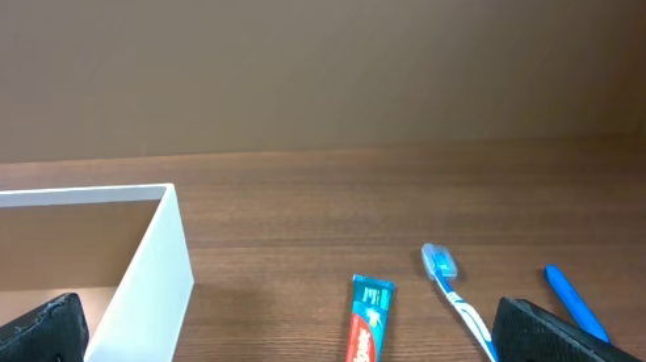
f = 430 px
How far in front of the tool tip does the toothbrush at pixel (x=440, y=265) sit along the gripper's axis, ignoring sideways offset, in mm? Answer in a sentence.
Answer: The along-axis distance from the fingertips to the toothbrush at pixel (x=440, y=265) works out to 229 mm.
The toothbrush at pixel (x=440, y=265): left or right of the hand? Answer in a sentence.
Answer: In the photo, the toothbrush at pixel (x=440, y=265) is found to the right of the gripper.
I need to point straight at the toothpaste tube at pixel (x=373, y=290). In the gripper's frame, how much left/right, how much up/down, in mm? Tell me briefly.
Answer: The gripper should go 58 mm right and 170 mm down.
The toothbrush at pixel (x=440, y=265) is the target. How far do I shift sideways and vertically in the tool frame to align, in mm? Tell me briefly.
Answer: Go 121 mm right and 167 mm down.
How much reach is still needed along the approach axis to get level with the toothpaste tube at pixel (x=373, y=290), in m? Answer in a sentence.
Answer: To be level with the toothpaste tube at pixel (x=373, y=290), the gripper must still advance 0.200 m.
